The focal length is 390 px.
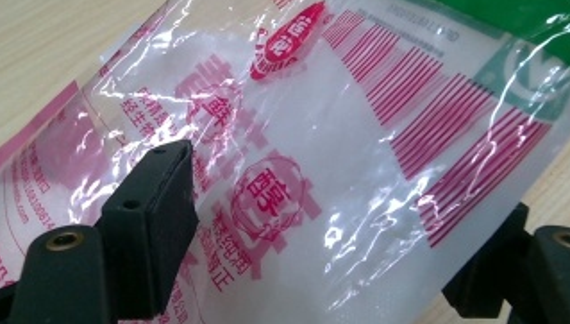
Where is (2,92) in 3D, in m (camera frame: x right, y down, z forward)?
(-0.167, -0.041, 0.223)

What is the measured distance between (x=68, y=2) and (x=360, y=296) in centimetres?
29.2

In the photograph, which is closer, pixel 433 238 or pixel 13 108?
pixel 433 238

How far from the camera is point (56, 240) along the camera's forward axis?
6.7cm

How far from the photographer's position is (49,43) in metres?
0.24

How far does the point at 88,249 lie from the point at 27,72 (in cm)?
21.9

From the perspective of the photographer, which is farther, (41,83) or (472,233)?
(41,83)

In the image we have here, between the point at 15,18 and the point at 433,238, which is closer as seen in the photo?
the point at 433,238

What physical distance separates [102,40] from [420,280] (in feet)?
0.79

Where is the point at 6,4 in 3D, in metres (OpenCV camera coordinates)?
(-0.204, -0.115, 0.277)

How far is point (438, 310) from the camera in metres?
0.13

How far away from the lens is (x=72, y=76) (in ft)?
0.73

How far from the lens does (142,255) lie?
69 mm

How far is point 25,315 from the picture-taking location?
52mm

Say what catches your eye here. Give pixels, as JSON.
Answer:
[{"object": "packet", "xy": [313, 162]}]

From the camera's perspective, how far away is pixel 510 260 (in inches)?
2.71

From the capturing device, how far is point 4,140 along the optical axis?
200mm
